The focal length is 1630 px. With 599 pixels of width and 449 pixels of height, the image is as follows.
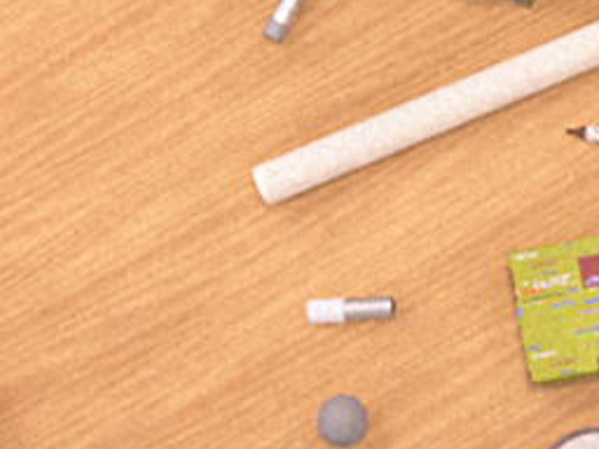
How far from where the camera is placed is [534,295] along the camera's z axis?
36.65 inches

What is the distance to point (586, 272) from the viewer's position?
36.49 inches

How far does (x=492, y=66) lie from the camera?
97.0 centimetres

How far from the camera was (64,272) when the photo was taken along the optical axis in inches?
40.29

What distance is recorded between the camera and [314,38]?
101.6cm

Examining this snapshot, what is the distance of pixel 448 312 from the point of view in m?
0.971

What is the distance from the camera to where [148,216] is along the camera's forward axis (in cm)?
101.9
